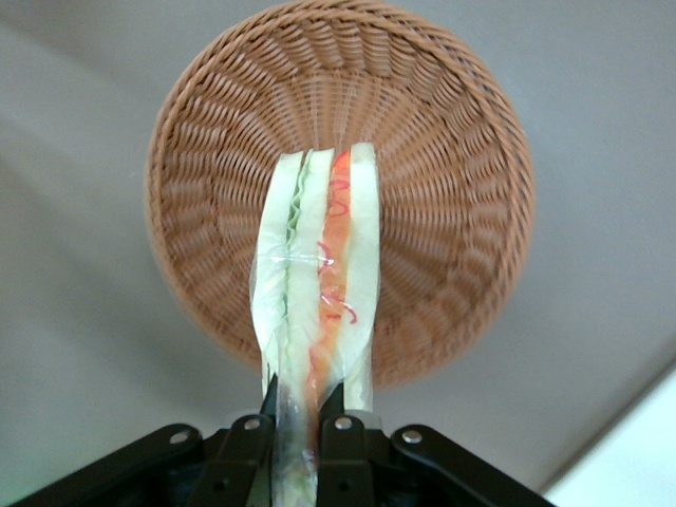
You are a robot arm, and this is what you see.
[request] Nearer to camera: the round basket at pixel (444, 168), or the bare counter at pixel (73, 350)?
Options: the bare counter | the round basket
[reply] the round basket
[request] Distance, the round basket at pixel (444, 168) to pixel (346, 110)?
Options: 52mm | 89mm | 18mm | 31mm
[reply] 89mm
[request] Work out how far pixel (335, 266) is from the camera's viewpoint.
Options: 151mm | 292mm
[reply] 151mm
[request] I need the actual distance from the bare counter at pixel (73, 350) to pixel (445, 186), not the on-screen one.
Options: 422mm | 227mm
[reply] 422mm
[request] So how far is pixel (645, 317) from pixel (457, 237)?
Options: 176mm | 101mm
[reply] 176mm
